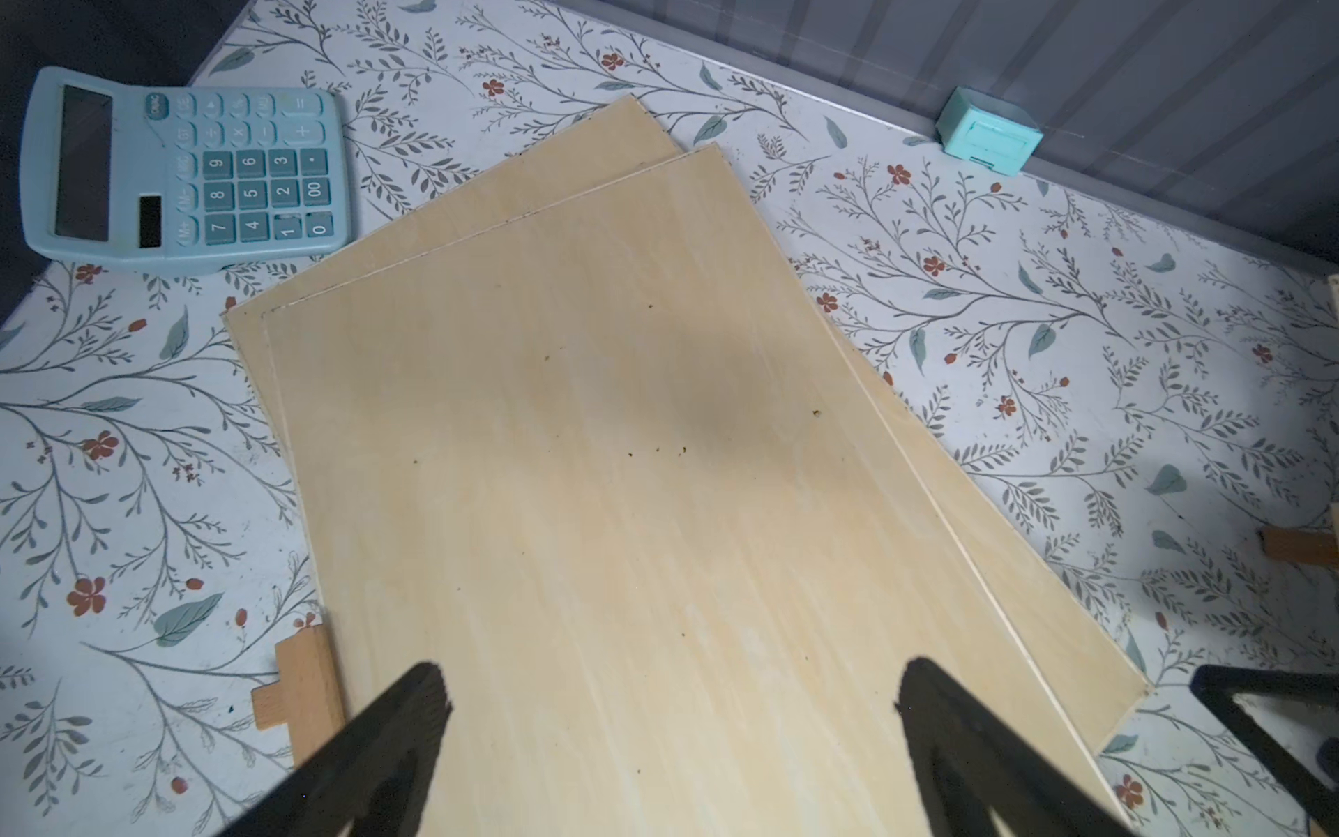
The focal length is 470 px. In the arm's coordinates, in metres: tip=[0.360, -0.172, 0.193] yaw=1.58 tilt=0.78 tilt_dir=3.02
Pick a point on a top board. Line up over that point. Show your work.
Top board: at (615, 472)
Going straight down, the gripper lands at: (634, 621)
Error right in the picture ≈ -0.011 m
Error up in the picture ≈ 0.068 m
Picture right, in the arm's axes = (cos(yaw), sin(yaw)) = (cos(1.58), sin(1.58)) = (-0.009, 1.000)
Picture up, in the arm's axes = (-sin(yaw), cos(yaw)) = (-1.000, -0.009)
Move = error right × picture right + error up × picture up = -0.011 × (-0.009, 1.000) + 0.068 × (-1.000, -0.009) = (-0.068, -0.012) m
New position = tip + move = (0.360, -0.172) + (-0.068, -0.012) = (0.292, -0.184) m
Length of the move = √((-0.068)² + (-0.012)²) = 0.069 m
Already lined up (within 0.02 m)? 0.069 ≥ 0.02, so no
